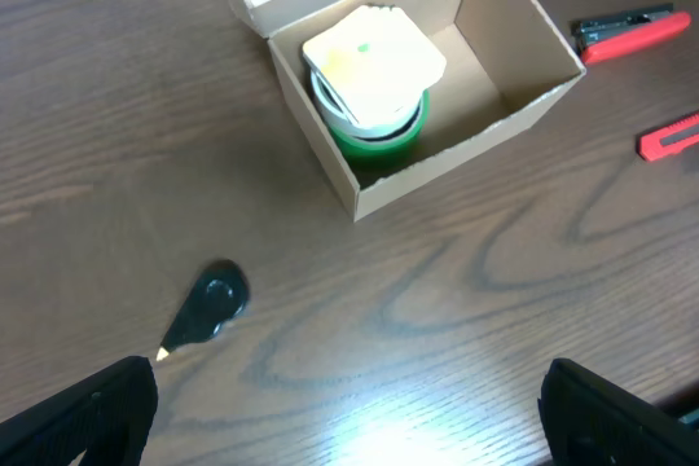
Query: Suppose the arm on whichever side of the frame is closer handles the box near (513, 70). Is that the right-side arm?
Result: yes
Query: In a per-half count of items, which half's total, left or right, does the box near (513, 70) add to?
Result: right
